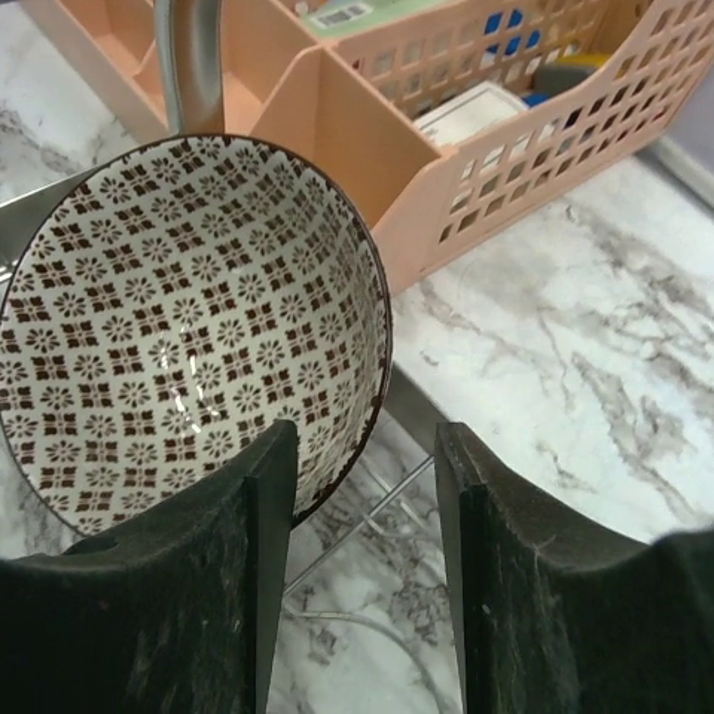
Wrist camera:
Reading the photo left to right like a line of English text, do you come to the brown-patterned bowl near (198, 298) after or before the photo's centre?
Before.
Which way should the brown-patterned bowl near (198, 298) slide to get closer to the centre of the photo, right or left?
Right.
